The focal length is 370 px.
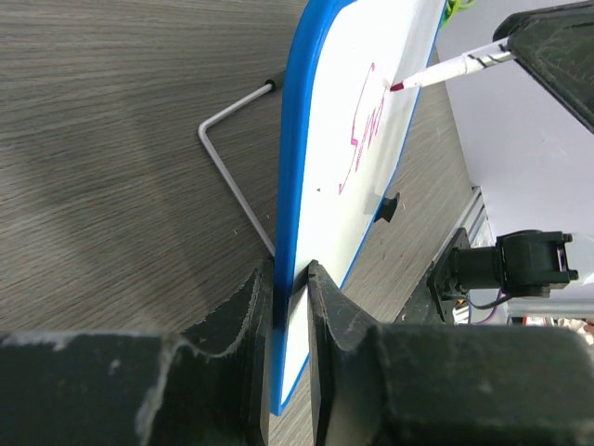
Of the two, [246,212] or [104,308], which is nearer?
[104,308]

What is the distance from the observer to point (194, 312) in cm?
21.2

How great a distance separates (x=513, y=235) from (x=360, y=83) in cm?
46.0

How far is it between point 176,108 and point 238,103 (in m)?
0.05

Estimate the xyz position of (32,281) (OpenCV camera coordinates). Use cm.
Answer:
(-11.4, 2.4, 15.4)

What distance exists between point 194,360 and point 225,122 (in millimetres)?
234

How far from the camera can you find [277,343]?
140mm

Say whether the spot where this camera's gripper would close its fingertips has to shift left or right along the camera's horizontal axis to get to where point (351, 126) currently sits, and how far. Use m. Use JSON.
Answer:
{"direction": "right", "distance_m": 0.023}

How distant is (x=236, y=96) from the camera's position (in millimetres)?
265

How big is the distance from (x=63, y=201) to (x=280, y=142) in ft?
0.42

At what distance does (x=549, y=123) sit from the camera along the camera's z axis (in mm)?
664

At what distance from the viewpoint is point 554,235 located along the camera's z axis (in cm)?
46.0

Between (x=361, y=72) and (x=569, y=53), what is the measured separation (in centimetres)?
10.7

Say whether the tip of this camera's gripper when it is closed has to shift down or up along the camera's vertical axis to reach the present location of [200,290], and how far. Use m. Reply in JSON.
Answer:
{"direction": "down", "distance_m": 0.021}

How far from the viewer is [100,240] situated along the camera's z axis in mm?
178

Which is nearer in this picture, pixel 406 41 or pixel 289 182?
pixel 289 182

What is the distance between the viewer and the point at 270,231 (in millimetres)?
270

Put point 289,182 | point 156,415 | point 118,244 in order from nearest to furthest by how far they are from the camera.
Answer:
point 156,415 < point 289,182 < point 118,244

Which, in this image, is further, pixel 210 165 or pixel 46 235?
pixel 210 165

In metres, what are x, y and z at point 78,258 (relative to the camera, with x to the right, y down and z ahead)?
(-0.103, 0.016, 0.169)

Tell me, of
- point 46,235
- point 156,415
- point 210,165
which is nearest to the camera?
point 156,415

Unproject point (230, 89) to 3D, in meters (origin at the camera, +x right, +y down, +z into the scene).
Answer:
(-0.048, -0.097, 0.262)

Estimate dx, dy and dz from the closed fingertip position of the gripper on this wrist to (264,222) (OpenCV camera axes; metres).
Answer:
(-0.021, -0.020, 0.118)

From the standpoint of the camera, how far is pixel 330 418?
0.07 meters

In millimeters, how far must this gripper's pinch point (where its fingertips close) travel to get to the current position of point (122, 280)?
92

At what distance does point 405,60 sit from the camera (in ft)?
0.66

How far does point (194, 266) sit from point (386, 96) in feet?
0.47
